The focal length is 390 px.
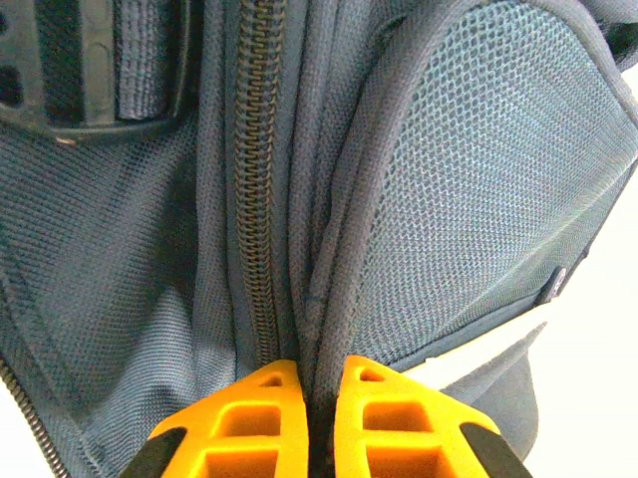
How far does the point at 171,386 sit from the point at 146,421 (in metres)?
0.014

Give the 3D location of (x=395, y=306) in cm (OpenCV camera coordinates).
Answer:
(2.0, 1.8, 9.8)

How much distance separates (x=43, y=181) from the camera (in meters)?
0.080

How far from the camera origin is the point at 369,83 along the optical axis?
0.240 feet

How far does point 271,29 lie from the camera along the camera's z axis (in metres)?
0.065

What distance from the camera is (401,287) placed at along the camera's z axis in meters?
0.095

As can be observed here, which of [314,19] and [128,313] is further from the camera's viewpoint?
[128,313]

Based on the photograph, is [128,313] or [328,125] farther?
[128,313]

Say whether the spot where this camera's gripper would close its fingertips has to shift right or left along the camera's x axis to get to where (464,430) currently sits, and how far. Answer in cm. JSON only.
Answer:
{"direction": "right", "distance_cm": 2.2}

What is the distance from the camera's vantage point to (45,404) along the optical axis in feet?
0.304

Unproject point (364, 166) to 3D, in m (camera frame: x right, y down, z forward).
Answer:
(0.009, -0.013, 0.073)

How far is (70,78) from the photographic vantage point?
72mm

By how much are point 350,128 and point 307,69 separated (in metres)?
0.014

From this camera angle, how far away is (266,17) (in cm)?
6.4

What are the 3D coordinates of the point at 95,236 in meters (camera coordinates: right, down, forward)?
(-0.051, 0.000, 0.089)

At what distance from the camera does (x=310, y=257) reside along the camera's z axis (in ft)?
0.270

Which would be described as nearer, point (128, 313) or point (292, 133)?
point (292, 133)

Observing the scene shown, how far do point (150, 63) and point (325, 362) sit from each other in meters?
0.070

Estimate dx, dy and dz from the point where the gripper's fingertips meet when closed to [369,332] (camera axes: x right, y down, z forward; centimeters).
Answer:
(1.3, -1.0, 0.3)

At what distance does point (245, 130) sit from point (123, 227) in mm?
41

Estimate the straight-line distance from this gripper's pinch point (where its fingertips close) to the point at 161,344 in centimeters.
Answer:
4.6

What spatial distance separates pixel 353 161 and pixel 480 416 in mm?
50

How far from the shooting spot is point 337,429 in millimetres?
62

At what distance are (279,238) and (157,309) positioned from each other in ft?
0.152
